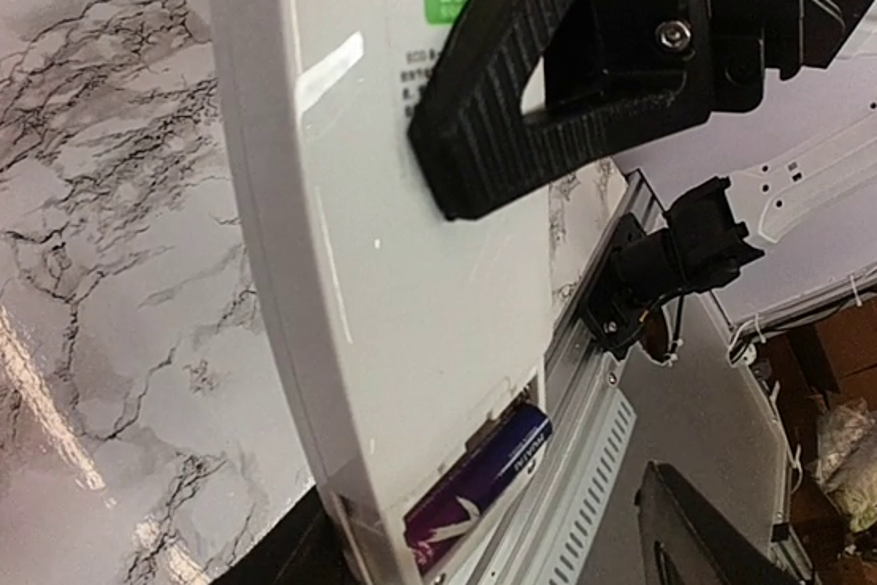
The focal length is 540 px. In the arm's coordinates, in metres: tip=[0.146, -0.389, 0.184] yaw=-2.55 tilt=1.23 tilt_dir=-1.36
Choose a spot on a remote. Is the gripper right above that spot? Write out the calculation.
Remote: at (375, 191)
Spot straight below the gripper: (500, 495)
Error right in the image ~ -0.054 m
Error up in the image ~ 0.024 m
Image right, in the arm's axes = (cos(yaw), sin(yaw)) = (cos(-2.55), sin(-2.55)) = (-0.830, -0.558)
Image up, in the arm's axes = (-sin(yaw), cos(yaw)) = (0.558, -0.830)
Move = error right * image right + error up * image up = -0.054 * (-0.830, -0.558) + 0.024 * (0.558, -0.830) = (0.058, 0.010) m
Goal = tip + move = (0.146, -0.389) + (0.058, 0.010) = (0.204, -0.379) m
Length of the move = sqrt(0.058**2 + 0.010**2) = 0.059 m
Lined up (within 0.02 m)? 0.059 >= 0.02, so no
